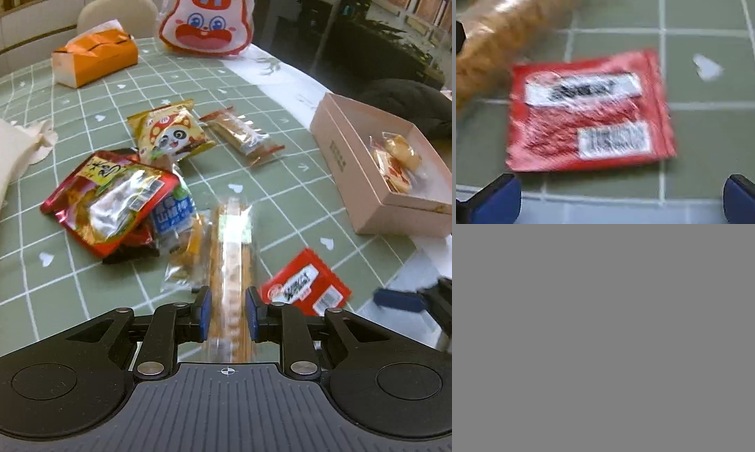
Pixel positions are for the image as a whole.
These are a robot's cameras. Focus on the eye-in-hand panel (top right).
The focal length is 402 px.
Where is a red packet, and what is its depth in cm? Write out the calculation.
Location: (586, 110)
Opposite edges: (507, 124), (666, 104)
Apparent span = √((666 − 507)² + (124 − 104)²) = 160 px
Actual span ≈ 7.3 cm
Depth = focal length × actual span / apparent span = 402 × 7.3 / 160 = 18.3 cm
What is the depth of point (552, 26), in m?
0.224
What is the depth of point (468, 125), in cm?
18.7
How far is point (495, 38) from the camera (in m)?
0.189
